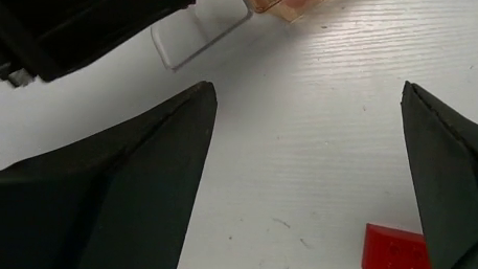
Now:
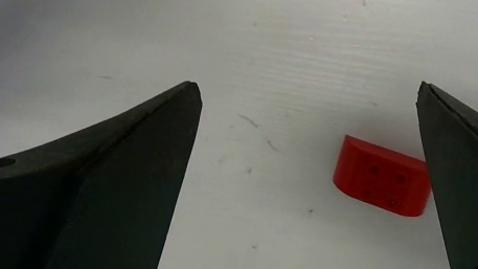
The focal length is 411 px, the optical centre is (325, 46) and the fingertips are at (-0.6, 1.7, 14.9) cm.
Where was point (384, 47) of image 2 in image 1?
[386, 142]
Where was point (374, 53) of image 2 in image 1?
[380, 149]
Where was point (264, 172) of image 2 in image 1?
out of view
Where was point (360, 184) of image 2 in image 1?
[384, 266]
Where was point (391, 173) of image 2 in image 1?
[409, 251]
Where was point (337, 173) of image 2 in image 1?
[364, 259]
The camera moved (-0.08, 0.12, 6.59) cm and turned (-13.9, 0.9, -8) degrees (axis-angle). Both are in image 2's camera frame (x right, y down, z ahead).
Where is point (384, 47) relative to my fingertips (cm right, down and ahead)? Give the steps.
Same point in image 1: (386, 142)
Lens distortion: small
With the camera's turn undone = (386, 142) rotated by (13.9, -0.9, 8) degrees = (371, 48)
Parallax in x = 371 - 384 = -13 px
Pixels from centre = 371 - 325 = 46 px
Depth = (focal length * move right - pixels from centre * move ahead) / parallax = (411 * (-0.08) - 46 * 6.59) / (-13) = (-32.88 - 303.14) / (-13) = -336.02 / (-13) = 25.8 cm
Right of the camera = (x - centre x) * depth / focal length = (384 - 325) * 25.8 / 411 = 3.7 cm
Down from the camera = (y - centre y) * depth / focal length = (47 - 46) * 25.8 / 411 = 0.1 cm
Offset = (right, down, depth) - fingertips = (3.7, 0.1, 25.8) - (-0.6, 1.7, 14.9) = (4.3, -1.6, 10.9) cm
Between the fingers? no
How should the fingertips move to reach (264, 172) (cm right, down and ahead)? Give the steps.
Same point in image 1: out of view, so can't triangulate
Depth: about 28.6 cm
Right of the camera = (x - centre x) * depth / focal length = (264 - 325) * 28.6 / 411 = -4.2 cm
Down from the camera = (y - centre y) * depth / focal length = (172 - 46) * 28.6 / 411 = 8.8 cm
Offset = (right, down, depth) - fingertips = (-4.2, 8.8, 28.6) - (-0.6, 1.7, 14.9) = (-3.6, 7.1, 13.7) cm
Between the fingers? no
